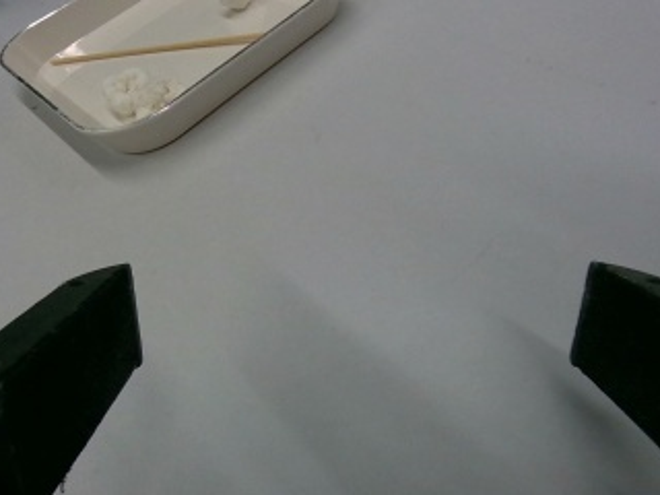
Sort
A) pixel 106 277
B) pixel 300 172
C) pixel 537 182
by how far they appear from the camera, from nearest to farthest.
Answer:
pixel 106 277 → pixel 537 182 → pixel 300 172

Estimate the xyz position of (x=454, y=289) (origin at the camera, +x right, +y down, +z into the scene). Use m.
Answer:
(0.034, 0.011, 0.123)

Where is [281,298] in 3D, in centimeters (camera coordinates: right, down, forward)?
(-1.4, 1.5, 13.1)

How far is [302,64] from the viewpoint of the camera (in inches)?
7.97

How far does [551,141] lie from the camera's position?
14.8 cm

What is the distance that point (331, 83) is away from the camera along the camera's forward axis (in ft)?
0.623

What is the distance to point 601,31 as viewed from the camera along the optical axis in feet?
0.577

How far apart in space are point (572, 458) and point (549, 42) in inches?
6.06

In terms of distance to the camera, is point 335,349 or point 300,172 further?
point 300,172

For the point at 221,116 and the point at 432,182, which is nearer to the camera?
the point at 432,182

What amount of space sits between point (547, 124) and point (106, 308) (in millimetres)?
145

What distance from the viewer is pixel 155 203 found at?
16.6 cm

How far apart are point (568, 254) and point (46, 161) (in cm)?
21.0

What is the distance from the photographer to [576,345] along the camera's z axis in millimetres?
94

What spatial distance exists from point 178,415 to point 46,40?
0.802ft

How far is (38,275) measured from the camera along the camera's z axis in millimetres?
155

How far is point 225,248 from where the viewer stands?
0.146 metres
